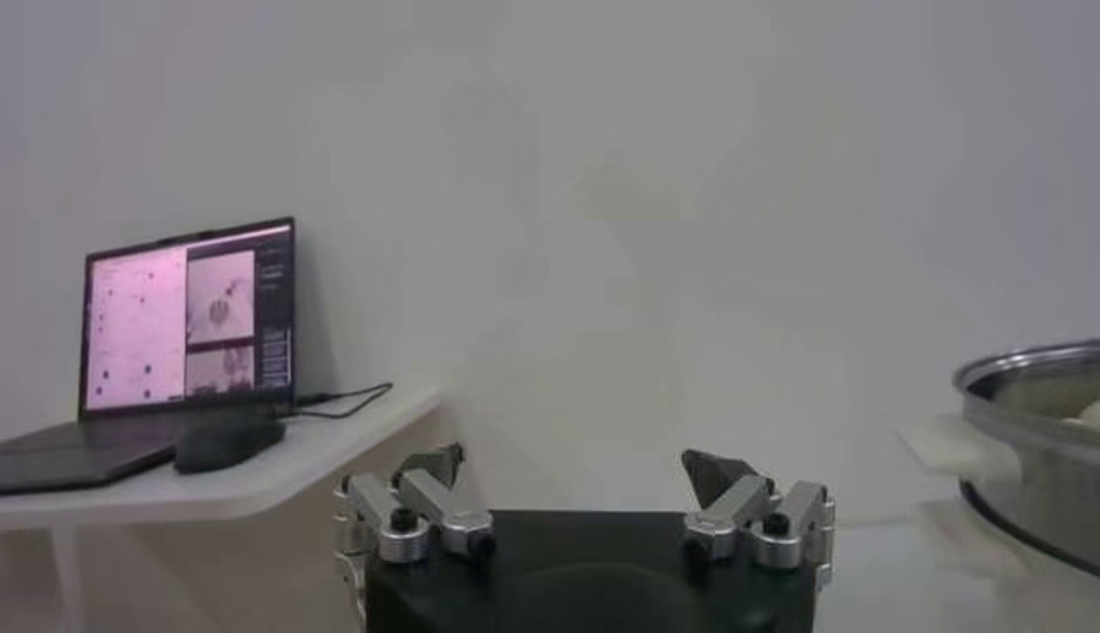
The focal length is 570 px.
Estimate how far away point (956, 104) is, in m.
0.58
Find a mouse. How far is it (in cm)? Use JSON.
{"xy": [224, 442], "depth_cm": 49.4}
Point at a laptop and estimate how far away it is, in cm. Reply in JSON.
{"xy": [189, 294], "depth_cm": 78.3}
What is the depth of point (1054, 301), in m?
0.57
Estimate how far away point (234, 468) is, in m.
0.49
